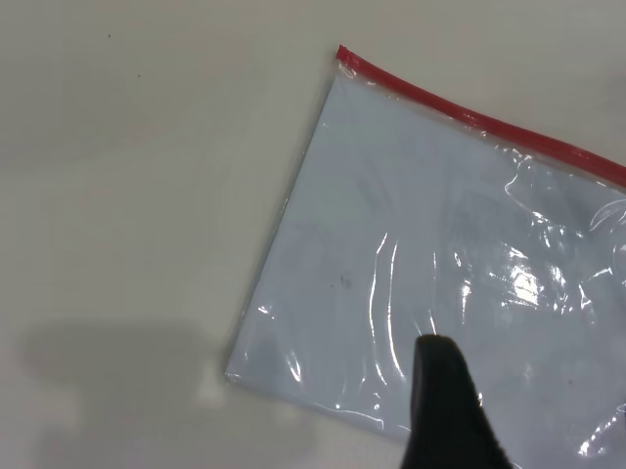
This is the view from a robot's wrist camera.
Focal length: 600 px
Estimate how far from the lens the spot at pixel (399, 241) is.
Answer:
16 in.
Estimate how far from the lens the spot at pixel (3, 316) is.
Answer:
13 in.
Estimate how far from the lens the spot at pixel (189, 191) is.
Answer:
15 in.
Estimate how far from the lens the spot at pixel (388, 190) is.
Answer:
16 in.
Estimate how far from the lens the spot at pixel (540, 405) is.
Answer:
16 in.
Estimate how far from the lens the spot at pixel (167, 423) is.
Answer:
14 in.
